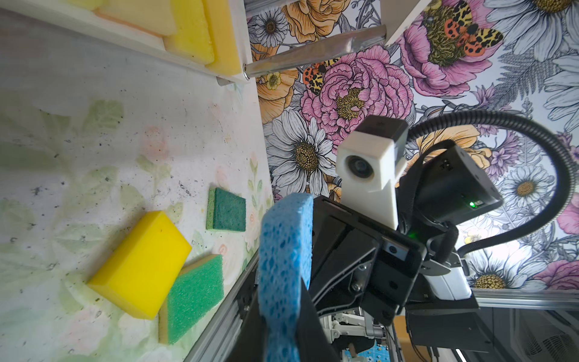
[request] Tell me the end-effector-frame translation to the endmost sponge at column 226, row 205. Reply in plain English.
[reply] The TCP reaches the endmost sponge at column 226, row 205 after a tool-frame translation of 4.3 inches to the left, 5.4 inches down and 10.4 inches forward.
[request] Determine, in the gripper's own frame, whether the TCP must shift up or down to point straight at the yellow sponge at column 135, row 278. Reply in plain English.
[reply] In the gripper frame, pointing straight at the yellow sponge at column 135, row 278 requires the gripper to move down.
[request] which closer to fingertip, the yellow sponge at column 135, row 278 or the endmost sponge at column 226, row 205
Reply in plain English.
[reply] Measured against the yellow sponge at column 135, row 278 and the endmost sponge at column 226, row 205, the gripper tips sit closer to the yellow sponge.
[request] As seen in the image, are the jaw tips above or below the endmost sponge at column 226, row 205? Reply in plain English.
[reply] In the image, the jaw tips are below the endmost sponge at column 226, row 205.
